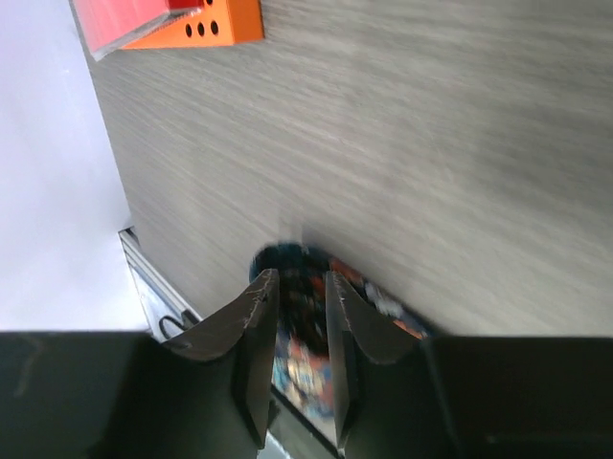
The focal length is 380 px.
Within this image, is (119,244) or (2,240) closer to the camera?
(2,240)

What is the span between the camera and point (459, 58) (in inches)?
5.73

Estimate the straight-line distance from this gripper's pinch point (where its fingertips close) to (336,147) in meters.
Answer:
0.092

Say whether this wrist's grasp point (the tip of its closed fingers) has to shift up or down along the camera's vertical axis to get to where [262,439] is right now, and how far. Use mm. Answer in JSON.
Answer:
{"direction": "down", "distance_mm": 45}

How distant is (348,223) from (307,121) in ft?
0.214

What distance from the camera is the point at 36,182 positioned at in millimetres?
518

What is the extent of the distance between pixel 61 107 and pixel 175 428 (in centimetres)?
57.3

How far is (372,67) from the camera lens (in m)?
0.174

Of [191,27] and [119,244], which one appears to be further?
[119,244]

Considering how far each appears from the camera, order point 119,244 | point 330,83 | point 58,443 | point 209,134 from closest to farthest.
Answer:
point 58,443 → point 330,83 → point 209,134 → point 119,244

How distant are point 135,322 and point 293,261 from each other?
0.668 meters

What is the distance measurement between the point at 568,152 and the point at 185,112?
0.914ft

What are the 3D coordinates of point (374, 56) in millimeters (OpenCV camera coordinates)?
(30, -79, 171)

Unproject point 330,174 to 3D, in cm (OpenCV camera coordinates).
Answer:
(1.4, -3.3, 22.4)

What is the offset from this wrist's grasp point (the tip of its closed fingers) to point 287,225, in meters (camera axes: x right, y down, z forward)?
(-0.012, -0.021, 0.131)

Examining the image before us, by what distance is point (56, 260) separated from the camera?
0.597 meters

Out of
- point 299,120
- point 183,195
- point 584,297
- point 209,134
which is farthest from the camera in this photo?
point 183,195

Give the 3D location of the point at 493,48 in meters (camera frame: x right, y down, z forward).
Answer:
(0.068, -0.066, 0.135)

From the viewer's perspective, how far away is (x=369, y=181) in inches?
8.07

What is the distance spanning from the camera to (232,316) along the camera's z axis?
0.091 m

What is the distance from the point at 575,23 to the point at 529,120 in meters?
0.032

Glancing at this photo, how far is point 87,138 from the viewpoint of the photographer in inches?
21.05

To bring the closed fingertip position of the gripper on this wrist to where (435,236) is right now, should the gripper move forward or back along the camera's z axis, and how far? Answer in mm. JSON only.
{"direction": "forward", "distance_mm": 41}

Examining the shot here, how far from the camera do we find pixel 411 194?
18.9cm

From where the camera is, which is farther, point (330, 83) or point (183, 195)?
point (183, 195)

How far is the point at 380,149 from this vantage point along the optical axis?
19.1 cm

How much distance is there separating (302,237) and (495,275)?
136 millimetres
